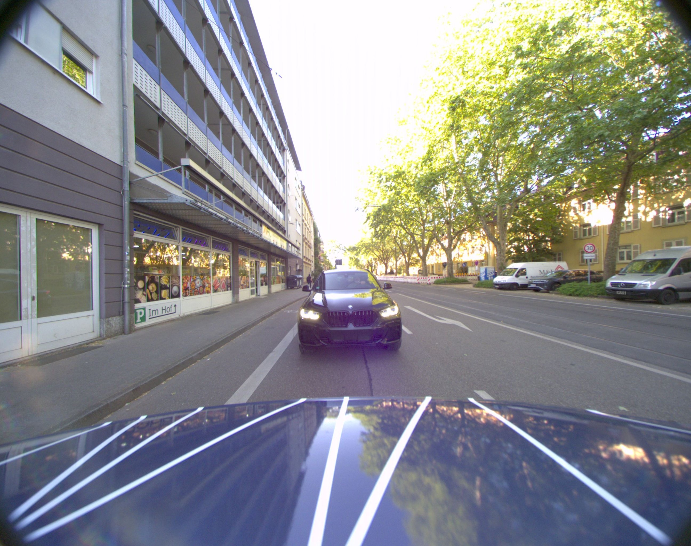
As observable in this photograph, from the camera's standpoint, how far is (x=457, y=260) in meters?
55.2

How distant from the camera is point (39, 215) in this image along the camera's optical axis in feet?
13.4

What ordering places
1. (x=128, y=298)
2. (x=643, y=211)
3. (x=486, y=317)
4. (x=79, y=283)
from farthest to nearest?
1. (x=643, y=211)
2. (x=486, y=317)
3. (x=128, y=298)
4. (x=79, y=283)

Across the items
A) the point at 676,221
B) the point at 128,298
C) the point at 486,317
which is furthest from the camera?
the point at 676,221

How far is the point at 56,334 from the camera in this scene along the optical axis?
14.5ft

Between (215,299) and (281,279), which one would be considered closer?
(215,299)

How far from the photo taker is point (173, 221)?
735cm

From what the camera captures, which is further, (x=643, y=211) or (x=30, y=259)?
(x=643, y=211)

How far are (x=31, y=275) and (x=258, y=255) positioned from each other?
12.3 metres

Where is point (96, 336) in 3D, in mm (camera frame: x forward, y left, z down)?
(5124, 5284, 1276)

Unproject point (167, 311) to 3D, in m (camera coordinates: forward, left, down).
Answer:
(7.31, 5.40, 1.08)

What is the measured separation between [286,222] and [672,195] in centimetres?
3347

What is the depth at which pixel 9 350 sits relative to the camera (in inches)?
149

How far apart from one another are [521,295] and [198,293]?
1918 centimetres

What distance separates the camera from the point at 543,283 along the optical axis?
17288mm

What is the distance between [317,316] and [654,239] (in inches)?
1285

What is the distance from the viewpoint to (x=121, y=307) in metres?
5.51

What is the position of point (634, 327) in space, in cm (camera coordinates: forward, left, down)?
(673, -799, 144)

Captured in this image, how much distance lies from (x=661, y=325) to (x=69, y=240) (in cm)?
1479

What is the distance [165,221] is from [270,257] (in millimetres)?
11246

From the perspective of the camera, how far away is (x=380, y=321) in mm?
4220

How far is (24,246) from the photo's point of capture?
3.96 metres

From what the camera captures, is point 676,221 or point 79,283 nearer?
point 79,283
